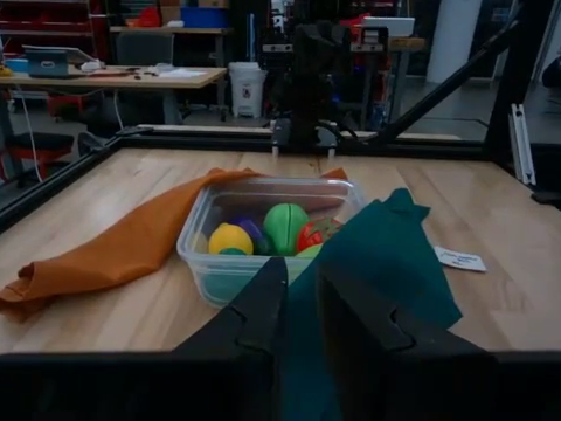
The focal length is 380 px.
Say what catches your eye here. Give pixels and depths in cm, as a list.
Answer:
- tupperware (224, 277): 30.0 cm

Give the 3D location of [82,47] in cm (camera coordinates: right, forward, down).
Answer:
(-242.5, 452.9, -199.3)

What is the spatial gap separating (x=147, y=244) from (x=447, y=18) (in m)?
5.65

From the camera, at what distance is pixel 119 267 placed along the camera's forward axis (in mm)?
370

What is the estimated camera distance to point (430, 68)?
5223mm

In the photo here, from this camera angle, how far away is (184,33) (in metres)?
4.33

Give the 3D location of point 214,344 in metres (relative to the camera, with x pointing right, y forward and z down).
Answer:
(-0.011, 0.060, 0.021)

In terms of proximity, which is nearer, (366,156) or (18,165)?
(366,156)

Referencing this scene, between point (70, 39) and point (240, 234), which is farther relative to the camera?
point (70, 39)

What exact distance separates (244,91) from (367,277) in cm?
448.8

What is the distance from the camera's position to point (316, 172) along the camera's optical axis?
0.66 meters

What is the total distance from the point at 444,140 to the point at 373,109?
266.3 centimetres

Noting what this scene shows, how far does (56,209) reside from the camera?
19.92 inches

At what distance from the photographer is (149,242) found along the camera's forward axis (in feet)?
1.30

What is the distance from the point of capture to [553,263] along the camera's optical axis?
424 millimetres

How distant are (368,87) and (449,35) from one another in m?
2.71

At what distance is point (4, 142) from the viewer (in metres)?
2.71

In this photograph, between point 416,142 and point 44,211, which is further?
point 416,142
